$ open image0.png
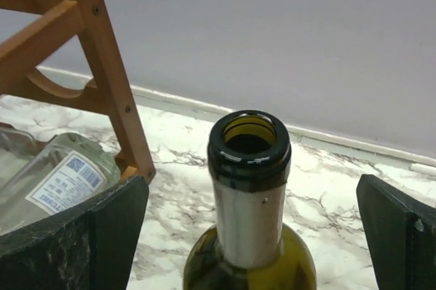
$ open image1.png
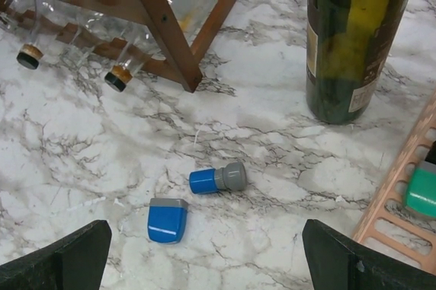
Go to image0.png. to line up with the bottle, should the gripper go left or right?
left
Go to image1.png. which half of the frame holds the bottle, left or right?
right
